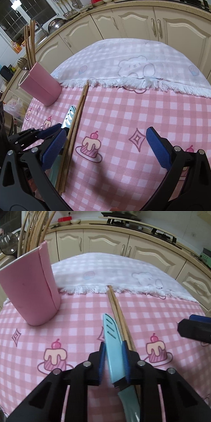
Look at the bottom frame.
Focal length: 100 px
- Please report the distance between the lens and the bench seen at (169, 315).
- approx. 6.6 inches
- Say the depth of the knife seen at (114, 341).
- approx. 5.0 inches
- Looking at this photo, is the pale cloth seen at (112, 269) or the pink holder seen at (29, 294) farther from where the picture was taken?
- the pale cloth
- If I'm looking through this camera, how far away is the surface at (56, 306)?
- approx. 5.8 inches
- What's the distance between the bench seen at (169, 315) and the pale cloth seen at (112, 269)?
- approx. 6.7 inches
- Of the two, the surface at (87, 307) and the pink checked cloth seen at (79, 334), which one is farther back?
- the surface at (87, 307)
- Tell me how far into the scene the surface at (48, 290) sits, measured from the camera.
- approx. 4.5 inches
- i need the depth for the surface at (33, 332)
- approx. 5.1 inches
